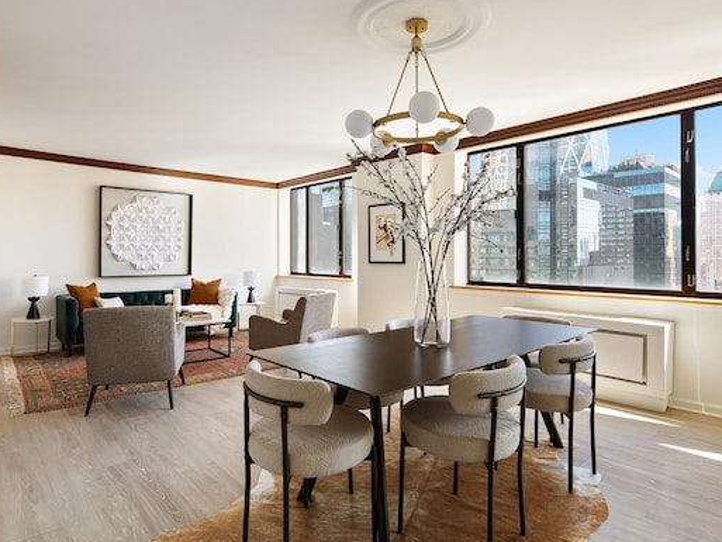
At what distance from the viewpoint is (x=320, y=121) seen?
15.2ft

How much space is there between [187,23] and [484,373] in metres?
2.47

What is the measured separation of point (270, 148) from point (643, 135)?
12.5 ft

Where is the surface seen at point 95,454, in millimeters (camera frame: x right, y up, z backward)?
(-1613, -1109, -2828)

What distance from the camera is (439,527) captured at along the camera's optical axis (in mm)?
2121

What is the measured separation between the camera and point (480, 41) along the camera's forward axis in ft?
9.81

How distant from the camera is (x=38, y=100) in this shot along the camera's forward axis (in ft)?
13.0

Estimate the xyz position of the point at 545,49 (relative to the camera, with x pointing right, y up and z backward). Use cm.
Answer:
(118, 141, -314)

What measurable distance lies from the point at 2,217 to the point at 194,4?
4.56m

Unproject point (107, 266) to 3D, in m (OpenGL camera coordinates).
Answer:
(-3.40, 0.06, -6.30)

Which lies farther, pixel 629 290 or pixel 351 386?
pixel 629 290

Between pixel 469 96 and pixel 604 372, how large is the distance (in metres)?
2.50

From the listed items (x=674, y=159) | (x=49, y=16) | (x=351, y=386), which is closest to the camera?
(x=351, y=386)

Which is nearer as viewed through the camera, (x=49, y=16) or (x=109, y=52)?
(x=49, y=16)

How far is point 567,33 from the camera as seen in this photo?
9.54ft

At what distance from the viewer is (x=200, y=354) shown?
565 centimetres

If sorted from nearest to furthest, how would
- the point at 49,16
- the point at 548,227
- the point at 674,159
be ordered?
the point at 49,16
the point at 674,159
the point at 548,227

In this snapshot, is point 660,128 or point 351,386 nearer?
point 351,386

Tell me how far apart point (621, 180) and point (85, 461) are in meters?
4.60

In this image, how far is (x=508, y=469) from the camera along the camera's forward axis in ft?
8.89

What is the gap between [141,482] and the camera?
249 cm

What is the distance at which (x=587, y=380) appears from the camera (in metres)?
4.18

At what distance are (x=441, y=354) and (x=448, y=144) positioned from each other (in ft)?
4.31
